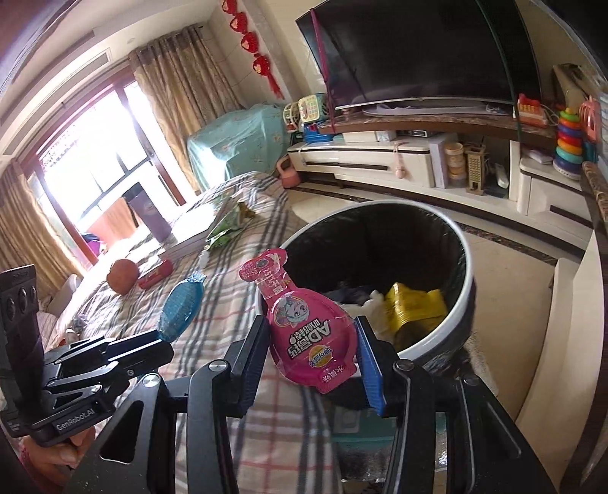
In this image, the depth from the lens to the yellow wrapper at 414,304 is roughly 7.7 inches.
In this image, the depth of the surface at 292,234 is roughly 15.1 inches.
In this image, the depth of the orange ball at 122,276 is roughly 17.2 inches.
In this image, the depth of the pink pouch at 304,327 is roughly 4.5 inches.
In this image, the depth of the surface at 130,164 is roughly 110.0 inches.
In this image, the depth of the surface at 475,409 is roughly 1.9 inches.
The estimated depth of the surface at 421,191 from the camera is 39.6 inches.
